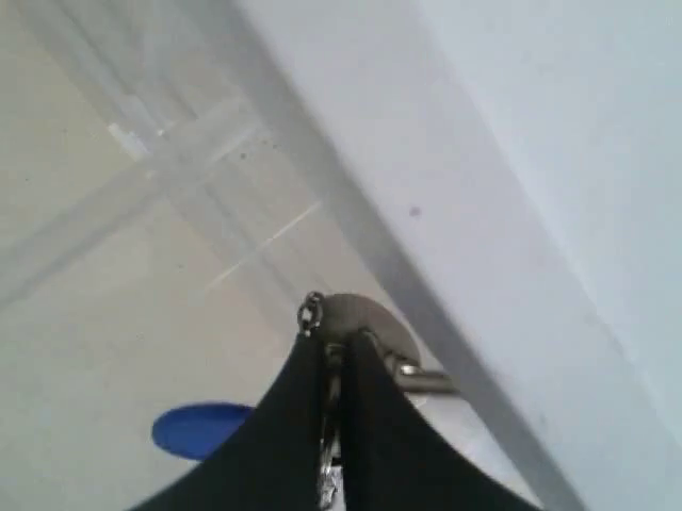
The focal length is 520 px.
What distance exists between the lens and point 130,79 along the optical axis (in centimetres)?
27.3

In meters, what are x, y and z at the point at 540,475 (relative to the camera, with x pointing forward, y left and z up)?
(0.091, -0.035, -0.042)

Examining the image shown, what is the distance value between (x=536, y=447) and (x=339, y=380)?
0.122 feet

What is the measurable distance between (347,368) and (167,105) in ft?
0.731

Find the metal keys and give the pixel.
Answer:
[367,317]

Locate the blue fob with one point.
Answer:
(198, 429)

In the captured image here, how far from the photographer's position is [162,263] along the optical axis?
28.1 cm

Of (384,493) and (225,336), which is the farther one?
(225,336)

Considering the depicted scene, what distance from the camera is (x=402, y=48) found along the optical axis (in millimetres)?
72

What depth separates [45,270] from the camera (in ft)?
0.858

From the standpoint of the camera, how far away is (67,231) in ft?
0.869

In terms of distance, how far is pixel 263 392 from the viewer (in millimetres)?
299

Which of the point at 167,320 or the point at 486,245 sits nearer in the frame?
the point at 486,245

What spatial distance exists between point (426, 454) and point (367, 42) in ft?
0.184

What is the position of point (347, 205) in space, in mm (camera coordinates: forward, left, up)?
(75, -1, 4)

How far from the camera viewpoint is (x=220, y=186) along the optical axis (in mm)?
290

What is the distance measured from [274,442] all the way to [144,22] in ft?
0.853

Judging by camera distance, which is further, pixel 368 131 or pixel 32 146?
pixel 32 146

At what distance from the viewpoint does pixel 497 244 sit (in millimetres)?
79
